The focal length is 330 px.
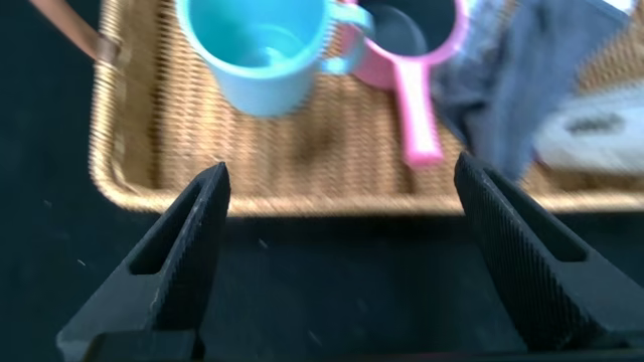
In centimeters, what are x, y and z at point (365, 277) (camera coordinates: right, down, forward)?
(4.0, 7.8, 26.1)

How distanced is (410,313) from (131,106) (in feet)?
0.842

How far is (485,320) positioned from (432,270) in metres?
0.060

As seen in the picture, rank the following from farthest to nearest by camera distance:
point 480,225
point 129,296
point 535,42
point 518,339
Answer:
point 518,339 > point 535,42 > point 480,225 > point 129,296

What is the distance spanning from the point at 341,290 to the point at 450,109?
17.2cm

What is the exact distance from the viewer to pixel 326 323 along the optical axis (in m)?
0.250

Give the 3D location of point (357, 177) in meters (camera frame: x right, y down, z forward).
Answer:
(0.035, -0.002, 0.269)

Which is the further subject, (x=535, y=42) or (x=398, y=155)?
(x=398, y=155)

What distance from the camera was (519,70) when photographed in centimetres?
22.6

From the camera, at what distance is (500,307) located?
0.271m

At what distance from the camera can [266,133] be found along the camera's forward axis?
263 mm

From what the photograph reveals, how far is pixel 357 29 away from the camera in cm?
18.0

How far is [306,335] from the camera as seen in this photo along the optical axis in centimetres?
24.7

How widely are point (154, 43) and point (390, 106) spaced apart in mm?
197

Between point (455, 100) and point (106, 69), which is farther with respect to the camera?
point (455, 100)

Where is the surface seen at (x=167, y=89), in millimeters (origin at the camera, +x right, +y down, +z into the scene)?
(-116, -70, 254)

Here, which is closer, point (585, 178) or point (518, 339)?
point (518, 339)

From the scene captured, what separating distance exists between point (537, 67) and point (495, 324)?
20.3 cm

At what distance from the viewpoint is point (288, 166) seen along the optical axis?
0.263 metres

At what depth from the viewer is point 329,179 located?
0.872 ft

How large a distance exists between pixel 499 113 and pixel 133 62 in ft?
0.854

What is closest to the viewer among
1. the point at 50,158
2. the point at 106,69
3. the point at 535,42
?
the point at 106,69

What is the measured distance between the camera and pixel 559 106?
24.1 centimetres
